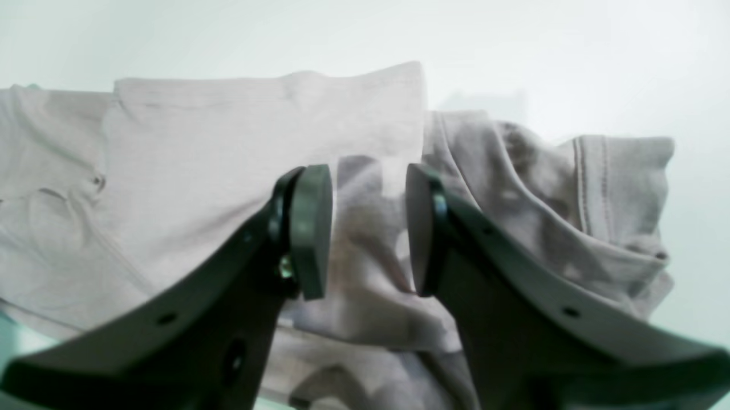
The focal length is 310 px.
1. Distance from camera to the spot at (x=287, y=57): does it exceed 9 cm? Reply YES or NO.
YES
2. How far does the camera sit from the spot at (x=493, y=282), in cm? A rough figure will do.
7 cm
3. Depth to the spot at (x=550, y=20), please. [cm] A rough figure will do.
14 cm
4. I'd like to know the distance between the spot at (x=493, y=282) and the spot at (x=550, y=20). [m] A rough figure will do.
0.14 m
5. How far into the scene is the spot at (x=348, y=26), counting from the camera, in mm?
155 mm
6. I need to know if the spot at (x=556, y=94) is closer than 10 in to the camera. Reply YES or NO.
YES
